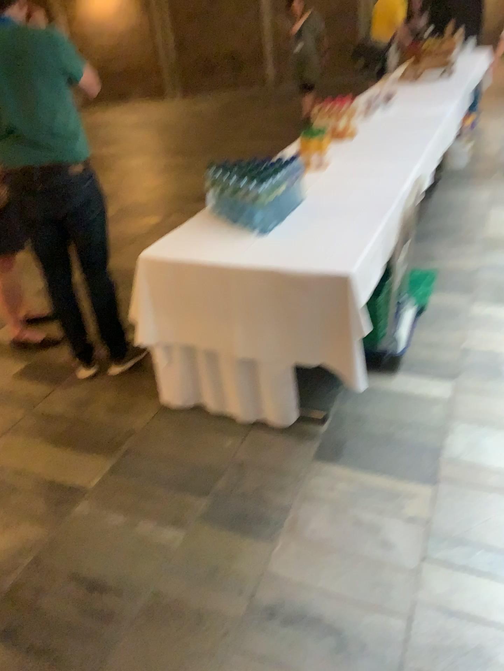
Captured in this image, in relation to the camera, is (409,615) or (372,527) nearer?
(409,615)

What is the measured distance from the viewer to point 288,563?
1705 mm

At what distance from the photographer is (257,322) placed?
7.07 ft

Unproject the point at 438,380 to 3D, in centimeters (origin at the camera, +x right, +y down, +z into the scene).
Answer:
(78, 22, 233)

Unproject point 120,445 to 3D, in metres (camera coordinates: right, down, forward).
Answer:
(-0.52, 0.47, 2.24)

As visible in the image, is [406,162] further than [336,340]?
Yes

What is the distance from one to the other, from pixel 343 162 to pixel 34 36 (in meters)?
1.37

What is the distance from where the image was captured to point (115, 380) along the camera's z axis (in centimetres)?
265

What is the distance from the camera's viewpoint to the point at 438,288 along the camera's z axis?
114 inches

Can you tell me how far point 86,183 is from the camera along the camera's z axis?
243 cm

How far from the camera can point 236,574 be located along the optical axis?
1.70 metres

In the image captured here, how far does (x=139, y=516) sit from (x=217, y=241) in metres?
1.04

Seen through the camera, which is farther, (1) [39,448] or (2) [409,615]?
(1) [39,448]

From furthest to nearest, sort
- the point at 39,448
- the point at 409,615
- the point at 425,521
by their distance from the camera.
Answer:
the point at 39,448 > the point at 425,521 > the point at 409,615

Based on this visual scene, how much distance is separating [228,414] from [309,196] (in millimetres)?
965

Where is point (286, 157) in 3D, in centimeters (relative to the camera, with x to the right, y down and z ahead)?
(14, -69, 224)

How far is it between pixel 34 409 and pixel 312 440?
127 centimetres

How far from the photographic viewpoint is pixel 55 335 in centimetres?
301

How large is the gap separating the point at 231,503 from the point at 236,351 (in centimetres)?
63

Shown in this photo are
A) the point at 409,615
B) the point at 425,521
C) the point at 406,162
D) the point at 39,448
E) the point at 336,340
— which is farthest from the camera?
the point at 406,162

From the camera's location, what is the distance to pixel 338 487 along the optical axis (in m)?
1.93

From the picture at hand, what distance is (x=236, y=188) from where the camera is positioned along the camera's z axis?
2.25m

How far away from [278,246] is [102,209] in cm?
104
